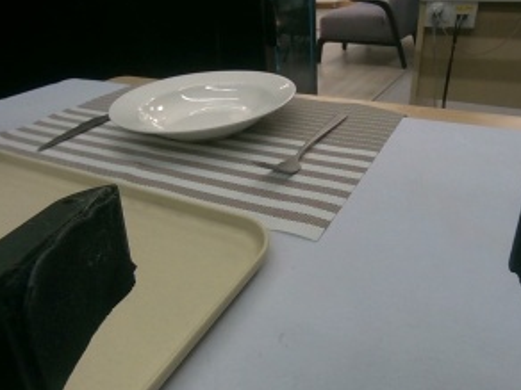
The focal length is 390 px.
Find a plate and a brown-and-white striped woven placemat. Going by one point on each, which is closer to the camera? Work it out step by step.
Plate: pixel (191, 107), depth ≈ 49.8 cm
Brown-and-white striped woven placemat: pixel (202, 171), depth ≈ 37.0 cm
Compare the depths: 37.0 < 49.8
Answer: brown-and-white striped woven placemat
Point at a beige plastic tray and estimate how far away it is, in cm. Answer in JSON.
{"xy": [197, 244], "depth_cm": 27.2}
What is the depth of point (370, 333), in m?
0.205
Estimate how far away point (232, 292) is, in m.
0.219
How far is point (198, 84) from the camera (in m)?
0.518
